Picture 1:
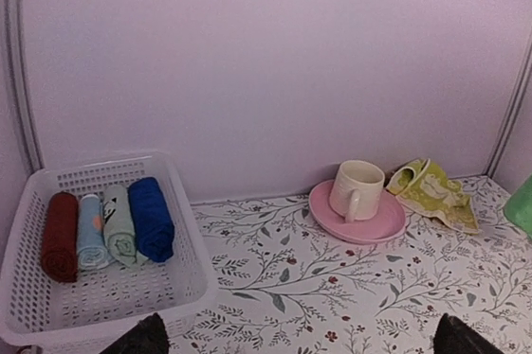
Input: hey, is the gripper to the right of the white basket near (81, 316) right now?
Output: yes
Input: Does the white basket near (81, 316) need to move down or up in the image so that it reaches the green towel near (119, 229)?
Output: up
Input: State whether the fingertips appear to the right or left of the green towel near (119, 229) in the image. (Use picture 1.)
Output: right
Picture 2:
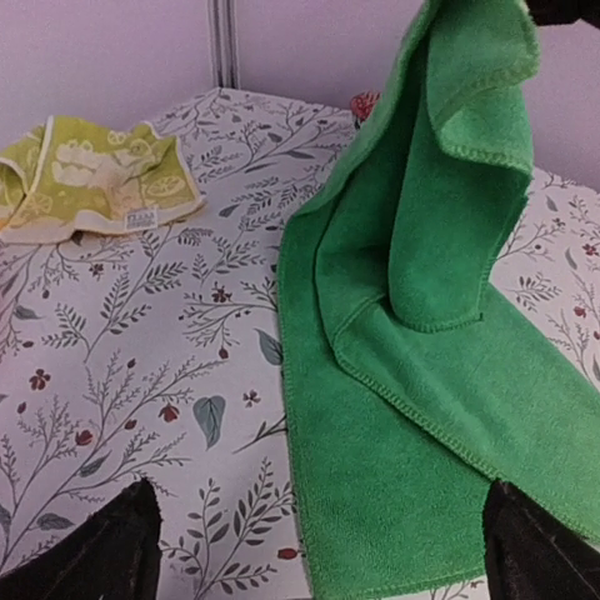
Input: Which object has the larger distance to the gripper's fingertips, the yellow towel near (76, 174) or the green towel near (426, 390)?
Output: the yellow towel
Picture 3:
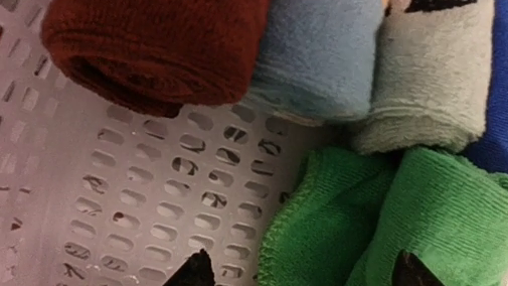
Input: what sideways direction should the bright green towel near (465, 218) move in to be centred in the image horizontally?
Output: left
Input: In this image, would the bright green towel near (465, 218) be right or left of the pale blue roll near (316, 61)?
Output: right
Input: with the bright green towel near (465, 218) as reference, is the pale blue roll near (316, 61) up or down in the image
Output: up
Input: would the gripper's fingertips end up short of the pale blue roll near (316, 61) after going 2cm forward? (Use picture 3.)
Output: yes
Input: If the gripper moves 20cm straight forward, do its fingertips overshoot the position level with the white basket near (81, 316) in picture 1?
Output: yes
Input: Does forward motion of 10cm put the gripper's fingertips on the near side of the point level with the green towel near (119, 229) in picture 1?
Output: yes
